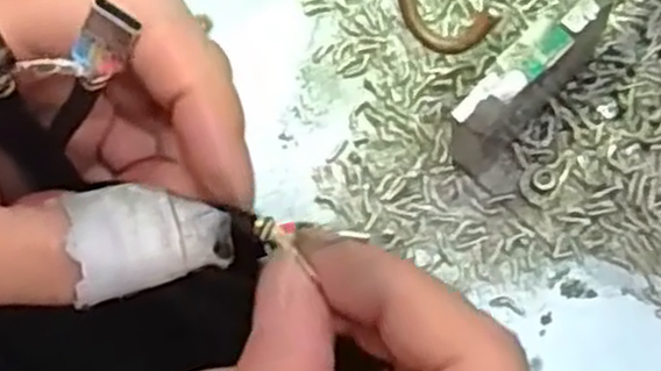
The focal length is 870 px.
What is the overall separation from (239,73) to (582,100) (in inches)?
3.95

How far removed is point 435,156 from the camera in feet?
0.802

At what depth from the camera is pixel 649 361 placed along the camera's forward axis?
0.735 ft

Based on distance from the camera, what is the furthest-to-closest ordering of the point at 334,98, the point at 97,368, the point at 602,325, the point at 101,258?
1. the point at 97,368
2. the point at 334,98
3. the point at 602,325
4. the point at 101,258

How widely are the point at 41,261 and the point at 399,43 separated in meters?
0.132

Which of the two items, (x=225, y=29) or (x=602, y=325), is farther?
(x=225, y=29)

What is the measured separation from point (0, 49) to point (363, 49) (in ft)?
0.411

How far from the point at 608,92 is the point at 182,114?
0.420ft

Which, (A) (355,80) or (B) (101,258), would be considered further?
(A) (355,80)

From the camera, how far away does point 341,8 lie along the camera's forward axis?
0.860 feet

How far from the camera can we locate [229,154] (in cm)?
16.7

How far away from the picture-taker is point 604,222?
0.232 metres

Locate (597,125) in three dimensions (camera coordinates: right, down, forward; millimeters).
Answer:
(74, -17, 235)

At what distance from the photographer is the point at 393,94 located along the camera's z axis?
0.252m

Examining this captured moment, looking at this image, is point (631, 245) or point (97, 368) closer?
point (631, 245)

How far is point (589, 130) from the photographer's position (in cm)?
23.5

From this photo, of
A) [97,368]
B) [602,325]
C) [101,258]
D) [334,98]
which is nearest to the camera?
[101,258]

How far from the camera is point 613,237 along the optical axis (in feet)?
0.758

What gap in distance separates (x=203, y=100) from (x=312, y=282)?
1.54 inches

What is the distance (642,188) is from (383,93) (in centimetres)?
7.8

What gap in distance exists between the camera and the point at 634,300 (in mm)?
228

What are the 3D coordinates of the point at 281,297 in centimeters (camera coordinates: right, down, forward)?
(-0.9, 2.0, 16.3)

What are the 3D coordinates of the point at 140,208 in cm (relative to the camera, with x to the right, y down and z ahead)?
(-3.5, 0.4, 16.5)
